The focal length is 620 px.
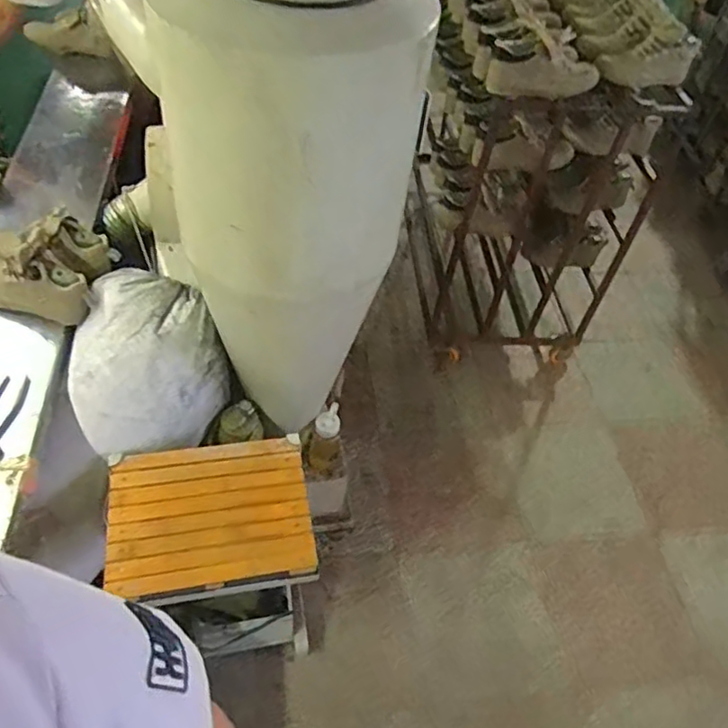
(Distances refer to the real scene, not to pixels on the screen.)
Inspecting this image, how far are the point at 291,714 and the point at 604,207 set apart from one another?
162.2 cm

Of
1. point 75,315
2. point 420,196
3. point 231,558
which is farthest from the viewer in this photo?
point 420,196

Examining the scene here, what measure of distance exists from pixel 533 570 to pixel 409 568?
34.2 cm

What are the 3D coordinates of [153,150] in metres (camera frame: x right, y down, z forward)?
(-0.465, -0.470, 1.359)

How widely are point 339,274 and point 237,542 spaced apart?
0.520 m

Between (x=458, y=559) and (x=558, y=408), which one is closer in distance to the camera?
(x=458, y=559)

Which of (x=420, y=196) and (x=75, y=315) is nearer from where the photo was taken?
(x=75, y=315)

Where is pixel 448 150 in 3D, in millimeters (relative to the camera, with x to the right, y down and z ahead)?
(241, -609, 1769)

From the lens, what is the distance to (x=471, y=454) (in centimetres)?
193.6

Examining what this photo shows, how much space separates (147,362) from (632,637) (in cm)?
138.3

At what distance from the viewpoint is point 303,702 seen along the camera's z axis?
1472 millimetres

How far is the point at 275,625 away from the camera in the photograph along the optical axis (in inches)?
56.92

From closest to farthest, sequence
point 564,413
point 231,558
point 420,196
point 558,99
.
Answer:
point 231,558 → point 558,99 → point 564,413 → point 420,196

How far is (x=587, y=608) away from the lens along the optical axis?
1663mm

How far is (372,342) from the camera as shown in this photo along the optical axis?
2183 millimetres

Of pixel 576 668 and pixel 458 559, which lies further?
pixel 458 559

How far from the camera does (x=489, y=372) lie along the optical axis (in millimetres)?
2112

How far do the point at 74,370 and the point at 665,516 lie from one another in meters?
1.649

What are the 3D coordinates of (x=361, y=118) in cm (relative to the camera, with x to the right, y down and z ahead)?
(-0.4, -33.1, 83.3)

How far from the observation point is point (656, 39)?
1480mm

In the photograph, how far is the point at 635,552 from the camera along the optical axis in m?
1.775

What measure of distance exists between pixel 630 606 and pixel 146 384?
137.2 centimetres

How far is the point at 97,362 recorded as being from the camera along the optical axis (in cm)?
119.0
